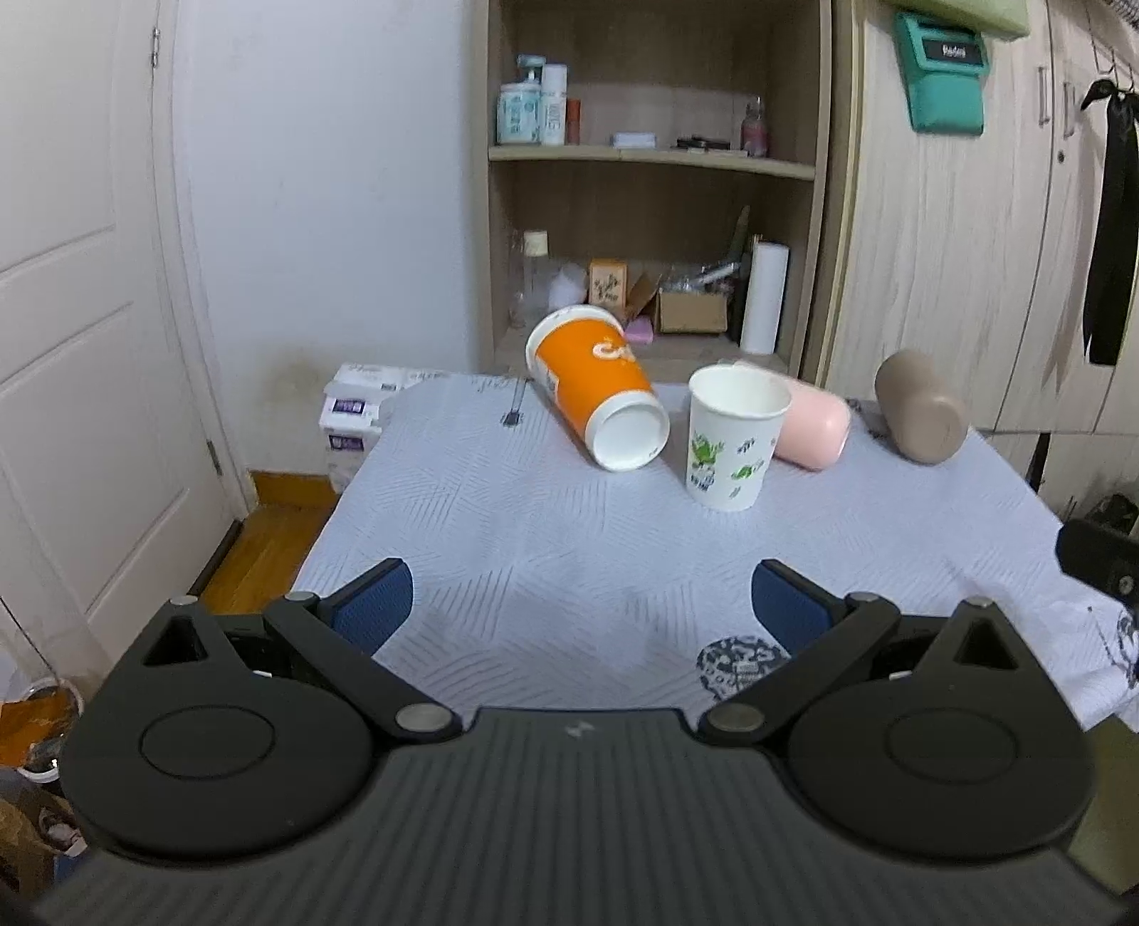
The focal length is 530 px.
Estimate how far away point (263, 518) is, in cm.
134.6
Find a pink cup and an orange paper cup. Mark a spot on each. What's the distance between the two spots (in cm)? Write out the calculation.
Pink cup: pixel (816, 426), depth ~ 36.9 cm
Orange paper cup: pixel (579, 358), depth ~ 40.3 cm
Difference across the image ~ 18.5 cm
Depth difference = 40.3 - 36.9 = 3.4 cm
Total distance = sqrt(difference across the image**2 + depth difference**2) = sqrt(18.5**2 + 3.4**2) = 18.8 cm
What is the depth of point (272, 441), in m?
1.314
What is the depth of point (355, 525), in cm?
32.1
